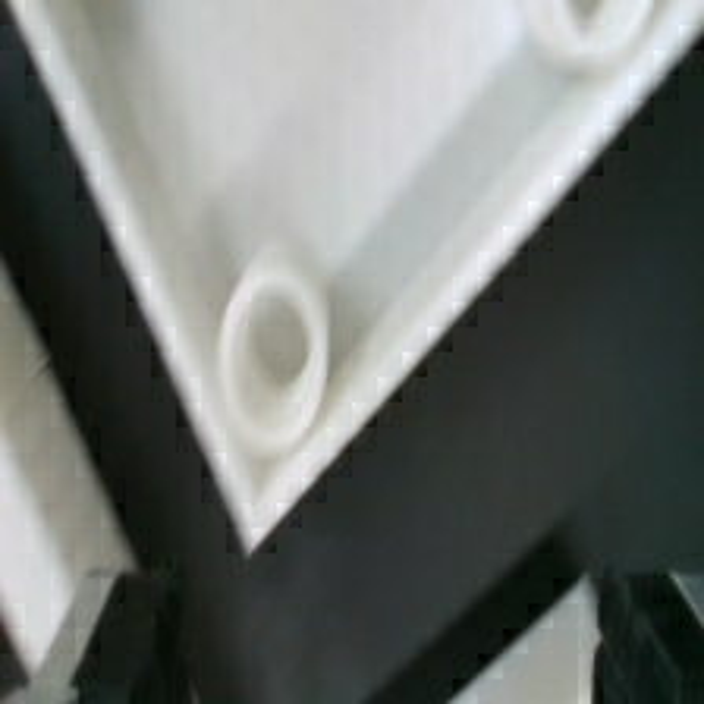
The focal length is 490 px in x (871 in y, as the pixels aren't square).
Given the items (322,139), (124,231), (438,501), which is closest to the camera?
(124,231)

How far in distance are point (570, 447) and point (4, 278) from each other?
20.3 centimetres

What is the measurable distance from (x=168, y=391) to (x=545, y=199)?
0.13 metres

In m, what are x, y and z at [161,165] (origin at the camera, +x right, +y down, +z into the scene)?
(-0.064, -0.033, 0.163)

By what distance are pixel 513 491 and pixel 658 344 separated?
6.1 cm

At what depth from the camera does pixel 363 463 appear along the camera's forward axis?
184 millimetres

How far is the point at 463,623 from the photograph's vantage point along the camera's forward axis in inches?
7.75

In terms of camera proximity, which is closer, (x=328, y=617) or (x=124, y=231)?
(x=124, y=231)

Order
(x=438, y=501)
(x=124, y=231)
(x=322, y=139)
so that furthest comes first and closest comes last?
(x=438, y=501)
(x=322, y=139)
(x=124, y=231)

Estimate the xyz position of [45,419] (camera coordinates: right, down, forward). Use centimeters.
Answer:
(-10.6, 1.4, 16.9)

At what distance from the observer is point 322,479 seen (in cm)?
18.4

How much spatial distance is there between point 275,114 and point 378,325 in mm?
53

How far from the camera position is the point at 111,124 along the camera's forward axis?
147mm

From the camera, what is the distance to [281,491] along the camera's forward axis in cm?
15.1

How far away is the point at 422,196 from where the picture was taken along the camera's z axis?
0.17 metres

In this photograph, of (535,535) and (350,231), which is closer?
(350,231)

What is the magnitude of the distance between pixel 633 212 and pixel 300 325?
0.390 ft

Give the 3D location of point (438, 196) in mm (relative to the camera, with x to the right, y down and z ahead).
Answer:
(27, -29, 168)

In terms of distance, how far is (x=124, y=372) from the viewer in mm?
175

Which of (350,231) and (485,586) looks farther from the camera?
(485,586)

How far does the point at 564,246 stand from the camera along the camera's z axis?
17.5 centimetres

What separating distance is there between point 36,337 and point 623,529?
0.22 meters

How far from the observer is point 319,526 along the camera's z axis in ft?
0.61
